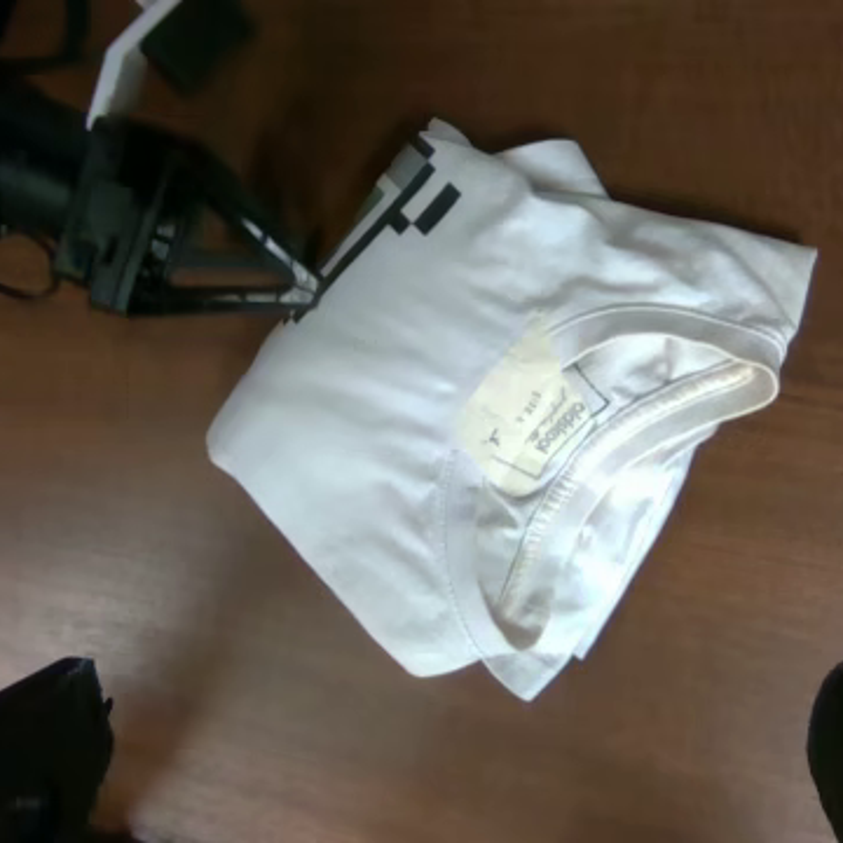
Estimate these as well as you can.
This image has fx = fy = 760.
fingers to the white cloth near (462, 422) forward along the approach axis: 24.8 cm.
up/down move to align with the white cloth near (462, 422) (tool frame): 7.6 cm down.
